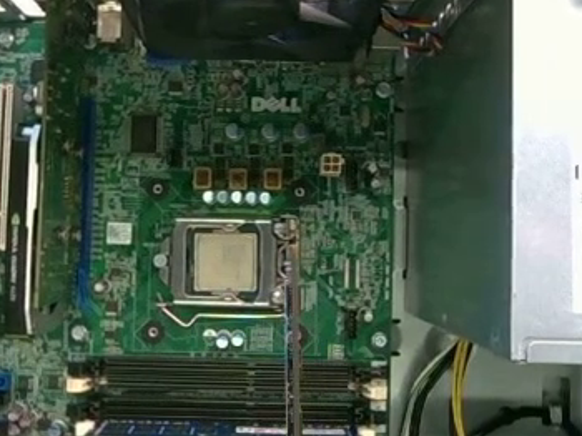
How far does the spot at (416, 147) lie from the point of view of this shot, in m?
0.342
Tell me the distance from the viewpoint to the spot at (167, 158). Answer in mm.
346
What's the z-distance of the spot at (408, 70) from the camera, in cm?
35.9
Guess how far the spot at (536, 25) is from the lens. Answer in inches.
8.5
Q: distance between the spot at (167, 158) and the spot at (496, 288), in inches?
7.5
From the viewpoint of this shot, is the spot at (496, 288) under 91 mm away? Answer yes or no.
No
